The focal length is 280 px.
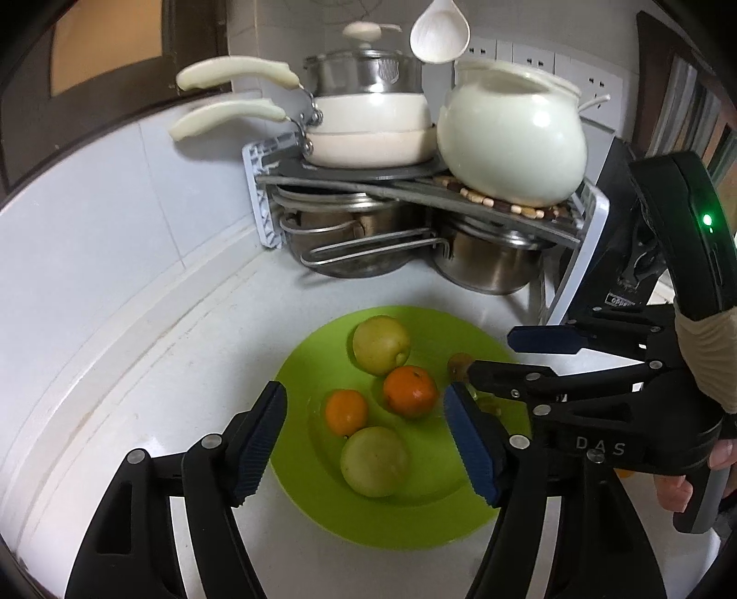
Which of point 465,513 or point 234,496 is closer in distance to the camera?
point 234,496

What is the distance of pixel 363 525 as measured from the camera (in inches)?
5.81

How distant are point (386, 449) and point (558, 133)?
0.889 ft

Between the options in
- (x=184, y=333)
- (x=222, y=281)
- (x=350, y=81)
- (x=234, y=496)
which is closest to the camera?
(x=234, y=496)

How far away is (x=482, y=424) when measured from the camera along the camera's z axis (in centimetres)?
8.3

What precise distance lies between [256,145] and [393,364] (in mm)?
312

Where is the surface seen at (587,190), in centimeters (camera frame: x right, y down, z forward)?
(20.2, -11.1, 18.1)

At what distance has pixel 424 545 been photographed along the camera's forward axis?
13.3 centimetres

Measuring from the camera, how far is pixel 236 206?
1.161 feet

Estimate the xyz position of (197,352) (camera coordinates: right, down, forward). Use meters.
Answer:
(-0.189, 0.046, 0.276)

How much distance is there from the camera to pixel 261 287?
1.164 ft

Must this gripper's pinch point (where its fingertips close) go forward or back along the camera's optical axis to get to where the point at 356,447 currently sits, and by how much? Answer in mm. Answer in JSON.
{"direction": "forward", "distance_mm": 33}

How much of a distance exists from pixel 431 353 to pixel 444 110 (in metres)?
0.233

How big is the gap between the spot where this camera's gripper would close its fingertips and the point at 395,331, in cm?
10.4

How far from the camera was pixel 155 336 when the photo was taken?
28.0 cm

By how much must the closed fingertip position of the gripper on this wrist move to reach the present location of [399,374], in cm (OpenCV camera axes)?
(2.6, 1.3, 8.2)

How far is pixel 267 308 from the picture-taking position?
1.065ft

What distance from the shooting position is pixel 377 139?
9.98 inches

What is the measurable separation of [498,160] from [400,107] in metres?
0.127

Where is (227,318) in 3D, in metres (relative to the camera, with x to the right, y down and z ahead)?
(-0.167, 0.008, 0.313)

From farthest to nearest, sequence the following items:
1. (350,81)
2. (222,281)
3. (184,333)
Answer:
(222,281)
(184,333)
(350,81)

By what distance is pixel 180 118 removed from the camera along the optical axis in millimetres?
216

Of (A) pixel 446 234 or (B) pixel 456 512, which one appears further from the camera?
(A) pixel 446 234

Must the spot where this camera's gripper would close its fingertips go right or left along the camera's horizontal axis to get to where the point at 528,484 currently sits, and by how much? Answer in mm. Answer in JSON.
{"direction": "right", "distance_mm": 42}

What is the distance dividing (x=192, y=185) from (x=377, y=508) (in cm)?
38.4

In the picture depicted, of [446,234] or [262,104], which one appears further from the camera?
[446,234]

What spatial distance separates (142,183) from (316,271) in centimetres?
25.3
